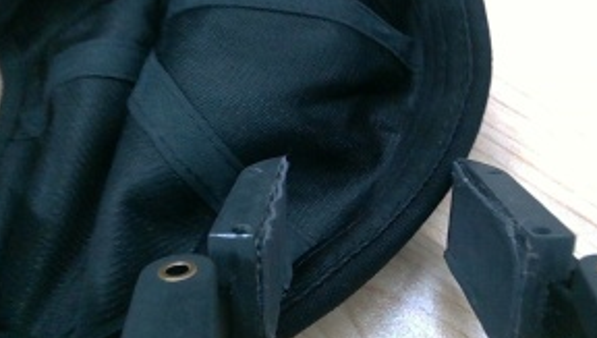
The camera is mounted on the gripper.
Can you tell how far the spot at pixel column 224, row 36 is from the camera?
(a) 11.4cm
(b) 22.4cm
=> a
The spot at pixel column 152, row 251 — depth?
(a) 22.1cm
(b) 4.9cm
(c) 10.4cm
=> c
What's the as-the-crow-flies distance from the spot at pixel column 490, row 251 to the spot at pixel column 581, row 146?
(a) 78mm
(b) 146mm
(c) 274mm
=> a
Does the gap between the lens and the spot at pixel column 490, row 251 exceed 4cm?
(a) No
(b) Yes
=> b
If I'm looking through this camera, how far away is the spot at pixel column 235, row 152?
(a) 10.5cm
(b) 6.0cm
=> a
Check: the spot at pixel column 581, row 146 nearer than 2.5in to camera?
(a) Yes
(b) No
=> b
